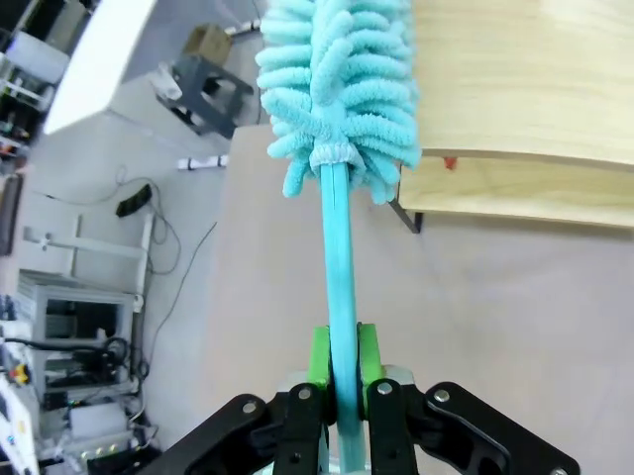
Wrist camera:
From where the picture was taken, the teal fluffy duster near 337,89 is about 11.3 cm away.
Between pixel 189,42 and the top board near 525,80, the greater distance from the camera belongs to pixel 189,42.
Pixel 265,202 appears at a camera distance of 67.0 cm.
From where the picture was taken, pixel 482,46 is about 21.5 cm away.
